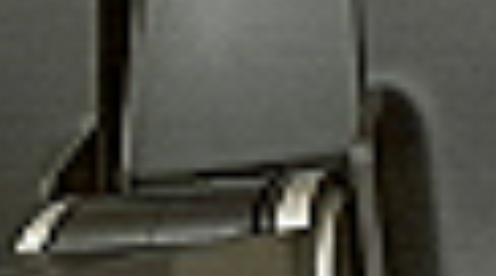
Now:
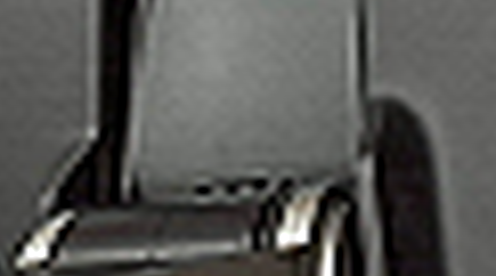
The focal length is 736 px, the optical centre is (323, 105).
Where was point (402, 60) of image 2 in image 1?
[400, 48]
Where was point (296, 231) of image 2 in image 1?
[296, 215]
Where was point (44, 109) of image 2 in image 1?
[42, 97]
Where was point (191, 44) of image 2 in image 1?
[188, 32]
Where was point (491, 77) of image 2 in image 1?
[488, 63]
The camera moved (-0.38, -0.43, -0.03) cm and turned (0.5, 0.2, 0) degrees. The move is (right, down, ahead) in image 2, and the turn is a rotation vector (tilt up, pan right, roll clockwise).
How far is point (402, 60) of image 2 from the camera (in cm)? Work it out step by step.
Same point in image 1: (400, 48)
Lens distortion: small
Corrected for the turn = (400, 48) rotated by (-0.5, -0.2, 0) degrees = (397, 54)
Parallax in y = 54 - 60 = -6 px, too small to triangulate
Depth ≈ 43.6 cm
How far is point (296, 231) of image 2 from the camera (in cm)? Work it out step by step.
Same point in image 1: (296, 215)
Lens distortion: small
Corrected for the turn = (296, 215) rotated by (-0.5, -0.2, 0) degrees = (293, 222)
Parallax in y = 222 - 231 = -9 px, too small to triangulate
Depth ≈ 34.3 cm
